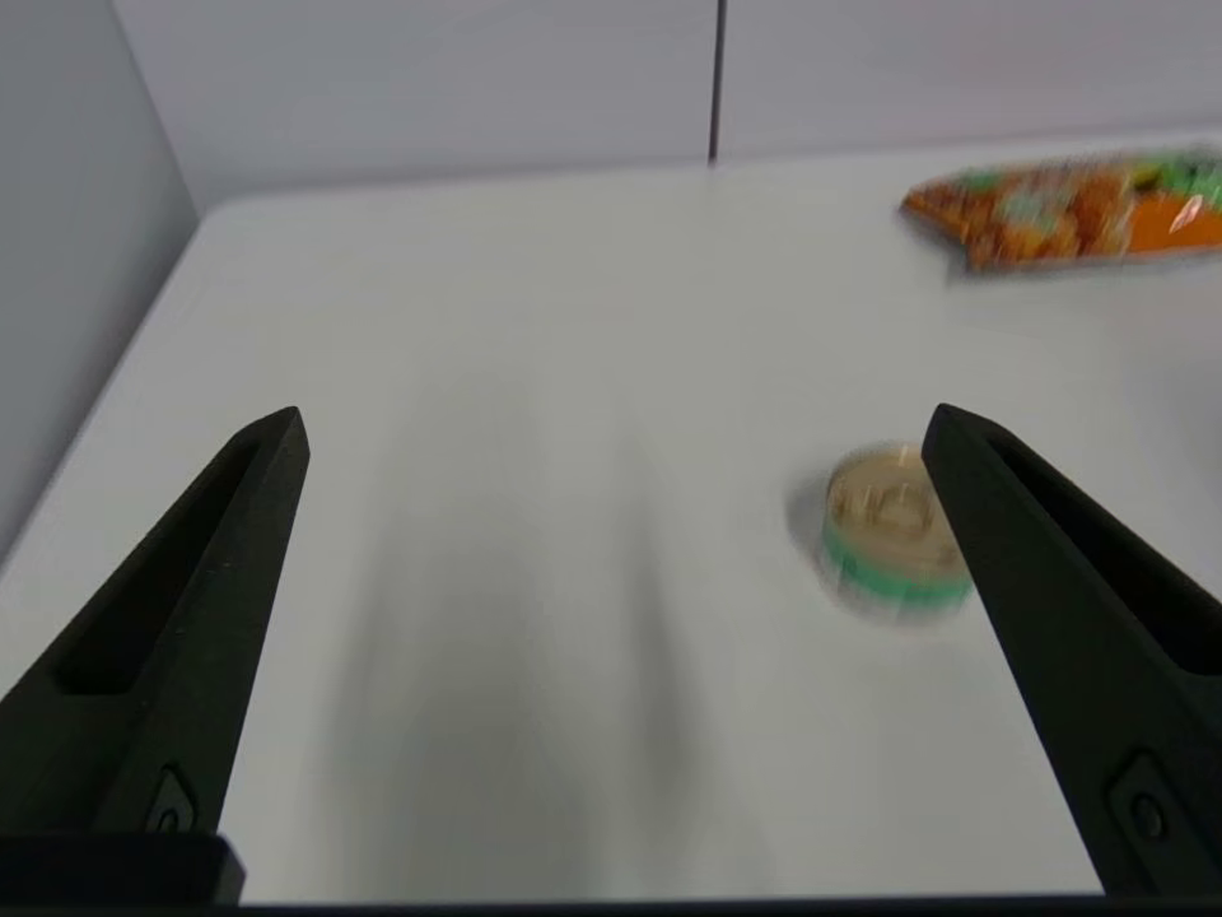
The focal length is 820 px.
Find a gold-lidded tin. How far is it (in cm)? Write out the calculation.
Location: (889, 536)
Edge pixels: (852, 453), (915, 608)
Size in the image = √((915 - 852)² + (608 - 453)²) = 167 px
True size ≈ 6.5 cm
Distance from the camera = focal length × true size / size in the image = 820 × 6.5 / 167 = 31.9 cm
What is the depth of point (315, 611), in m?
0.339
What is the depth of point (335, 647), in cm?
32.6
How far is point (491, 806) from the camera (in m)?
0.277
